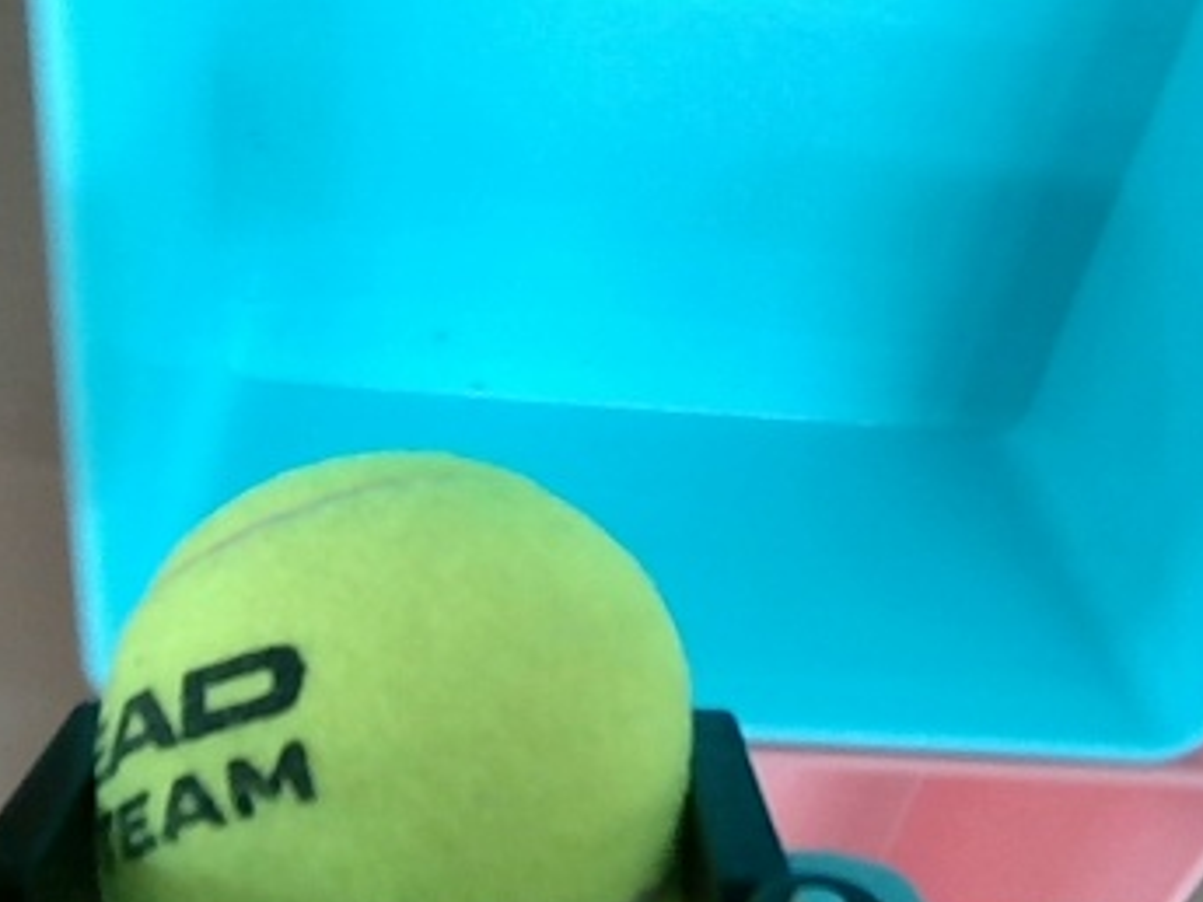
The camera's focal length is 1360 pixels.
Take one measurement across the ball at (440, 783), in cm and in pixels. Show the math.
Physical size ≈ 5.5 cm
Endpoints: (99, 783), (687, 783)
Apparent size = 687 − 99 = 588 px
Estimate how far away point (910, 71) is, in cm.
31.3
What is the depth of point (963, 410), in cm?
37.0
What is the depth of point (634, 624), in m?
0.130
